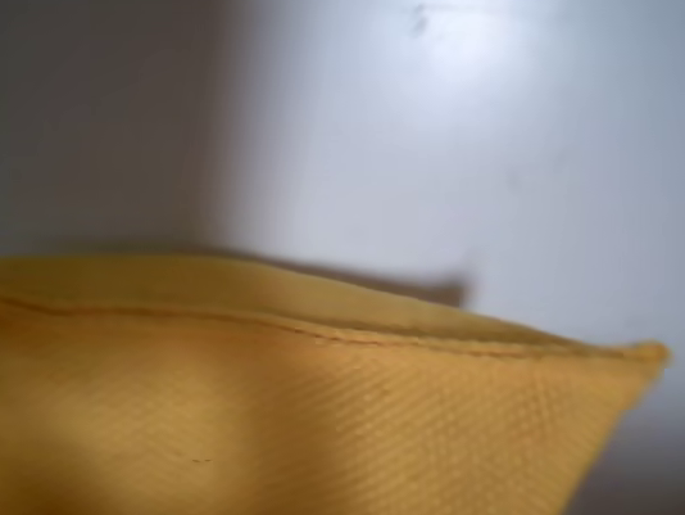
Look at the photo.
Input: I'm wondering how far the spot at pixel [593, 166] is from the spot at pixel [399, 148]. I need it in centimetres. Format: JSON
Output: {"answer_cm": 4.6}
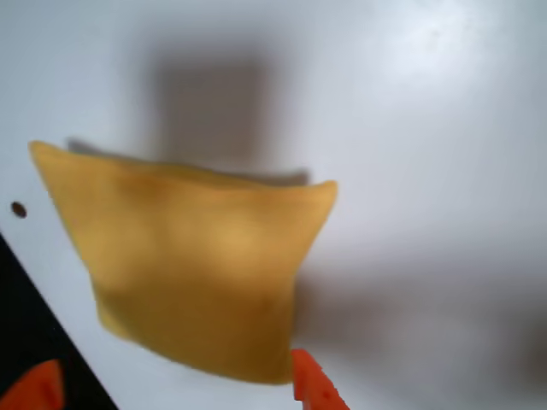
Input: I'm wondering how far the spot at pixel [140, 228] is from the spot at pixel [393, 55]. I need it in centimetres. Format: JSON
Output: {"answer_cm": 13.9}
